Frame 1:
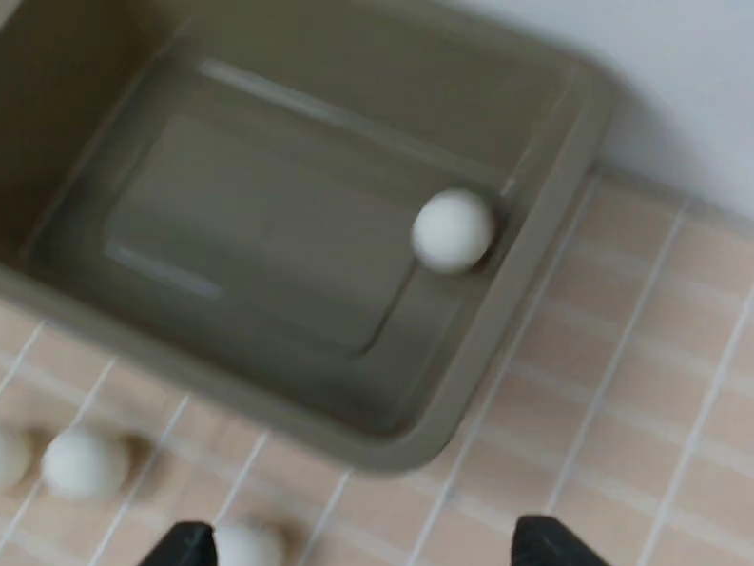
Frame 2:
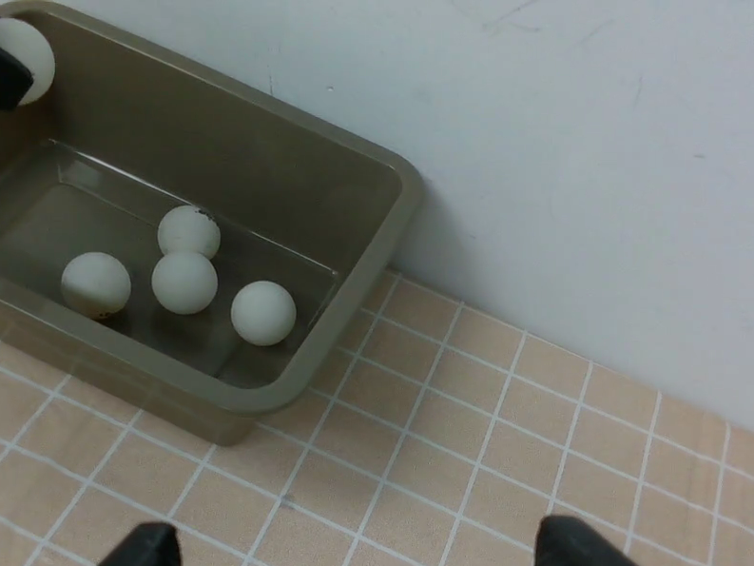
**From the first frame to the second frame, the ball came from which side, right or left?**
right

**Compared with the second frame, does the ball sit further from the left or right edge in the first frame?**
left

